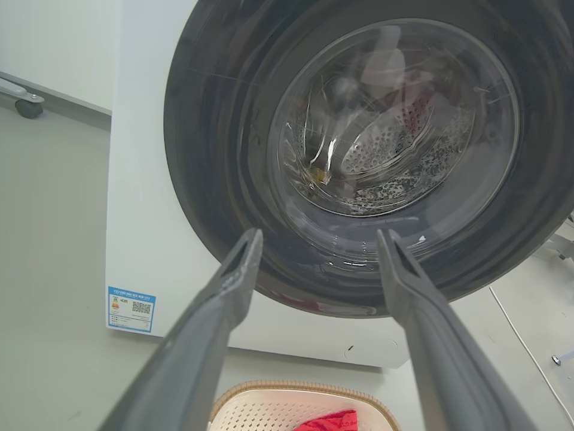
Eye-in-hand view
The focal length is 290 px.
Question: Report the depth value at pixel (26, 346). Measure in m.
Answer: 0.463 m

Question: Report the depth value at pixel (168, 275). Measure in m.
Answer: 0.439 m

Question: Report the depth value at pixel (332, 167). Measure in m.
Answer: 0.410 m

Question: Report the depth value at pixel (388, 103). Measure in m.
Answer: 0.358 m

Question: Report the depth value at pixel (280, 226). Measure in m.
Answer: 0.402 m

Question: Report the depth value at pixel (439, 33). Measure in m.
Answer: 0.291 m

